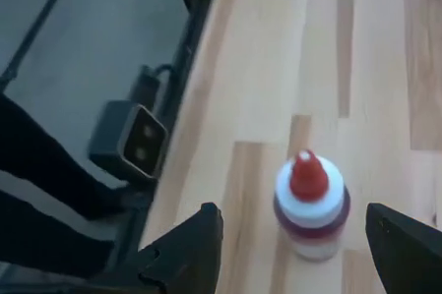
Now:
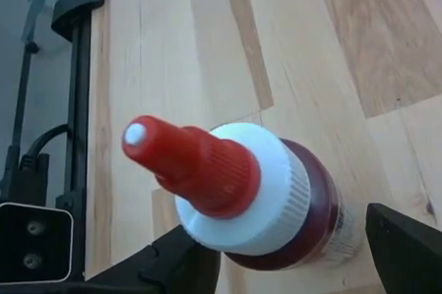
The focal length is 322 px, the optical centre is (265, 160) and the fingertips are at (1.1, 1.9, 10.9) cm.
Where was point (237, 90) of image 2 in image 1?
[324, 97]
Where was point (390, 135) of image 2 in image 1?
[423, 166]
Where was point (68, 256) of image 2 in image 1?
[156, 161]
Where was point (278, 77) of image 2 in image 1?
[357, 101]
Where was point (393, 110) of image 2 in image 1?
[430, 151]
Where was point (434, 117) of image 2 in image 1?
out of view
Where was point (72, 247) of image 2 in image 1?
[160, 156]
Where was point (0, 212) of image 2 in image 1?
[139, 112]
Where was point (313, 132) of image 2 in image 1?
[372, 145]
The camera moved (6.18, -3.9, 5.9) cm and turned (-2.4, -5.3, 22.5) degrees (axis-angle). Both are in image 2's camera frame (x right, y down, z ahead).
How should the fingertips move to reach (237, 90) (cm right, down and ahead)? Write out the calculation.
Same point in image 1: (324, 97)
Lens distortion: small
Corrected for the turn = (324, 97) rotated by (2.4, 5.3, -22.5) degrees = (323, 58)
Parallax in x = 323 - 237 = 86 px
Pixels from centre = 323 - 265 = 58 px
Depth = (focal length * move right - pixels from centre * move ahead) / parallax = (322 * 6.18 - 58 * 5.9) / 86 = (1989.96 - 342.2) / 86 = 1647.76 / 86 = 19.2 cm
Right of the camera = (x - centre x) * depth / focal length = (237 - 265) * 19.2 / 322 = -1.7 cm
Down from the camera = (y - centre y) * depth / focal length = (90 - 160) * 19.2 / 322 = -4.2 cm
From the fingertips = (right, down, depth) - fingertips = (-1.7, -4.2, 19.2) - (1.1, 1.9, 10.9) = (-2.8, -6.1, 8.3) cm
If I closed now, would that point be between the fingertips? no
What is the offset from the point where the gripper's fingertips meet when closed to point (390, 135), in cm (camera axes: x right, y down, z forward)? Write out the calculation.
Same point in image 1: (423, 166)
Lens distortion: small
Corrected for the turn = (423, 166) rotated by (2.4, 5.3, -22.5) degrees = (449, 82)
Parallax in x = 449 - 390 = 59 px
Pixels from centre = 449 - 265 = 184 px
Depth = (focal length * move right - pixels from centre * move ahead) / parallax = (322 * 6.18 - 184 * 5.9) / 59 = (1989.96 - 1085.6) / 59 = 904.36 / 59 = 15.3 cm
Right of the camera = (x - centre x) * depth / focal length = (390 - 265) * 15.3 / 322 = 5.9 cm
Down from the camera = (y - centre y) * depth / focal length = (135 - 160) * 15.3 / 322 = -1.2 cm
From the fingertips = (right, down, depth) - fingertips = (5.9, -1.2, 15.3) - (1.1, 1.9, 10.9) = (4.8, -3.1, 4.4) cm
If I closed now, would that point be between the fingertips? no
